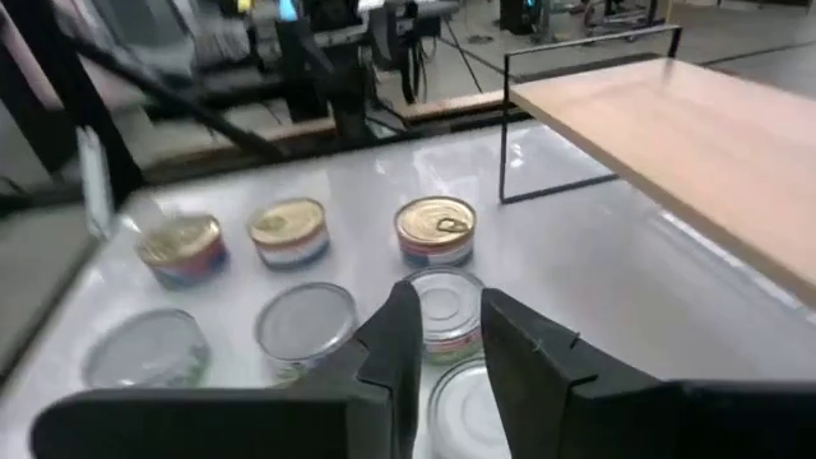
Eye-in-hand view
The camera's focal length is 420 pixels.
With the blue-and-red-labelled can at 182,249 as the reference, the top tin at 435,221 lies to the right in the picture.
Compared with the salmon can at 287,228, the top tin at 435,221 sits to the right in the photo.
